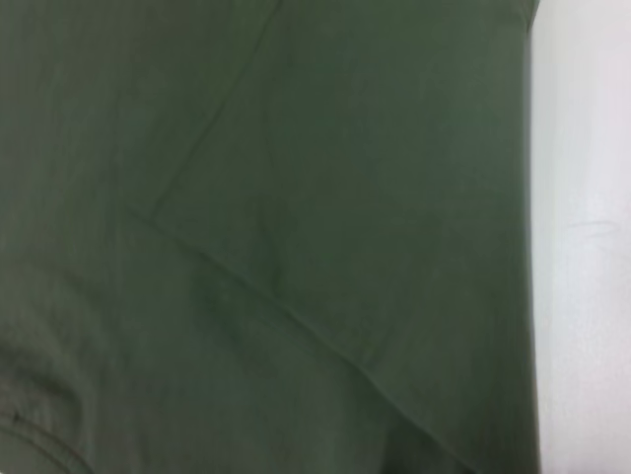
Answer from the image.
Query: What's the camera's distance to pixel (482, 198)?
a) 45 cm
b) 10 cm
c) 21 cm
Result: c
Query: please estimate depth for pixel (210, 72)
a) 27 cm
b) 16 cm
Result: a
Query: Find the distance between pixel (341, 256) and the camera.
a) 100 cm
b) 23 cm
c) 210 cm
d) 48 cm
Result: b
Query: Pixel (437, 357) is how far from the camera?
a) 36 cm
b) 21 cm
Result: b
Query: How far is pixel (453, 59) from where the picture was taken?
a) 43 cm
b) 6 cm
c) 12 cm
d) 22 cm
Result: d
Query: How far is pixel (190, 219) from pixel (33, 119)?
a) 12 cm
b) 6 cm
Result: a
